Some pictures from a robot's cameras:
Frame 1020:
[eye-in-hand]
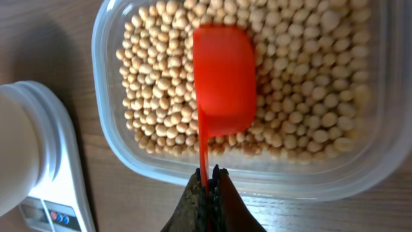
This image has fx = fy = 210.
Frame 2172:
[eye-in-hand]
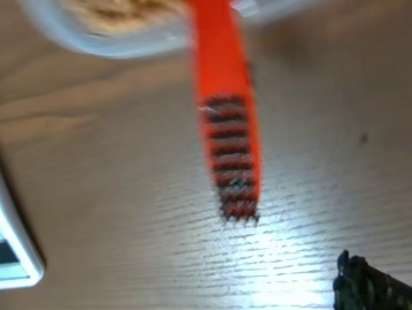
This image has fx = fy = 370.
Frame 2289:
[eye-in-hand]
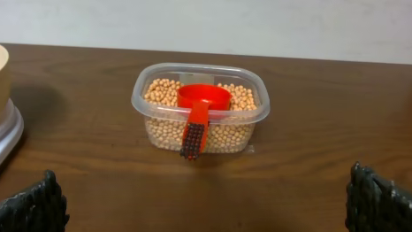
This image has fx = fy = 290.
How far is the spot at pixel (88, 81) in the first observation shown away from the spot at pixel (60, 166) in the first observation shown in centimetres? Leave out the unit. 10.9
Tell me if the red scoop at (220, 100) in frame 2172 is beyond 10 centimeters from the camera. Yep.
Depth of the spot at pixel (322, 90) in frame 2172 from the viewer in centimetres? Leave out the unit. 21.0
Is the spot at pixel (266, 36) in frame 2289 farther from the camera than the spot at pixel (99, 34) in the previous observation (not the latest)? Yep.
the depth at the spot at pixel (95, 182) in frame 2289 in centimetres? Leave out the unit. 30.8
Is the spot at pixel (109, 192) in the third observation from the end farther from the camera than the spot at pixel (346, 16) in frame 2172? Yep.
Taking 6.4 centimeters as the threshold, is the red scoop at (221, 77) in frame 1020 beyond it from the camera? Yep.
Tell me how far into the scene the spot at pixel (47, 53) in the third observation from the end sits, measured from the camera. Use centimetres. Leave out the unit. 26.6
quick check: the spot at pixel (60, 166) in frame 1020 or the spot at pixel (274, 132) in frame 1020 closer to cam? spot at pixel (274, 132) in frame 1020
